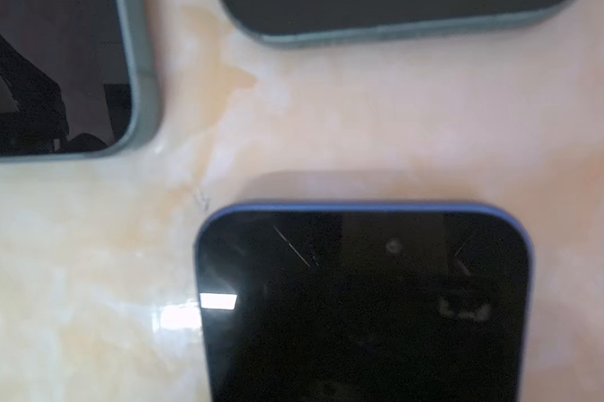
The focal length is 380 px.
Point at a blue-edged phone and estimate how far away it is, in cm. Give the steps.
Position in the image: (364, 372)
Endpoints: (210, 390), (519, 390)
Span in pixels = 519 − 210 = 309 px
True span ≈ 7.3 cm
Distance from the camera = focal length × true span ÷ span in pixels = 380 × 7.3 ÷ 309 = 9.0 cm
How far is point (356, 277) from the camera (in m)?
0.081
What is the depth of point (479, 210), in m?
0.076
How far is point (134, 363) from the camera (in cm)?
10.0
